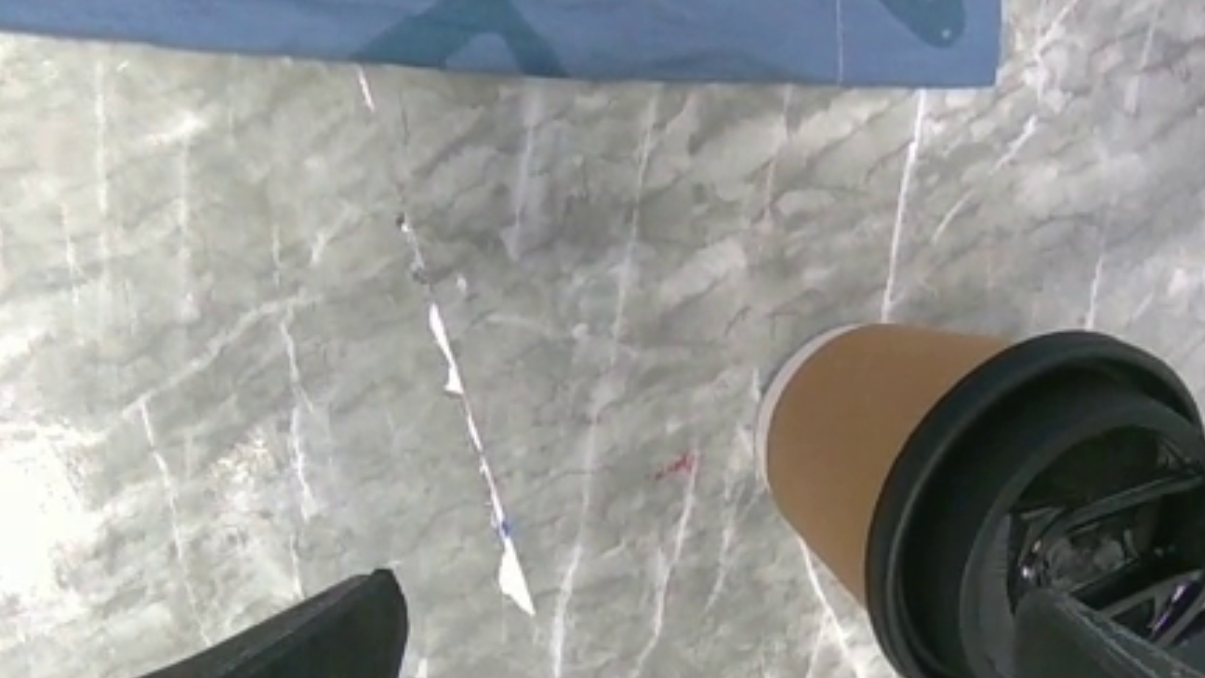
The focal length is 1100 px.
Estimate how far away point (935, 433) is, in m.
0.218
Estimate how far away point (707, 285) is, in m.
0.285
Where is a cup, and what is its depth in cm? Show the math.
Pixel: (958, 475)
Edge pixels: (831, 571), (1184, 391)
Apparent span = √((1184 − 831)² + (571 − 391)²) = 396 px
Physical span ≈ 8.5 cm
Depth = focal length × physical span ÷ apparent span = 1100 × 8.5 ÷ 396 = 23.6 cm
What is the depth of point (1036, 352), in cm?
22.0
